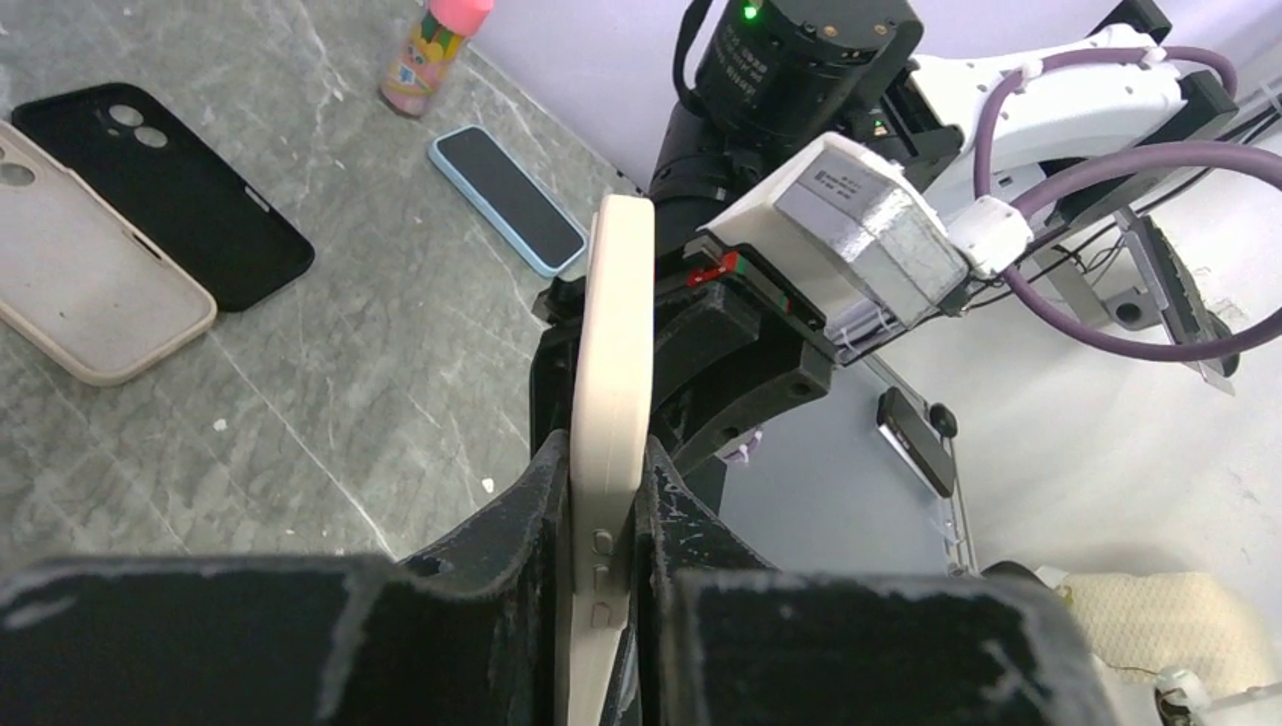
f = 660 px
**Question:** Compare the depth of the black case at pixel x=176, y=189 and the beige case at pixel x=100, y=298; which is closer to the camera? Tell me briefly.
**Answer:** Should be the beige case.

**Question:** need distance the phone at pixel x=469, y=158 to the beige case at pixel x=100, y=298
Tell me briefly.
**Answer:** Around 30.4 centimetres.

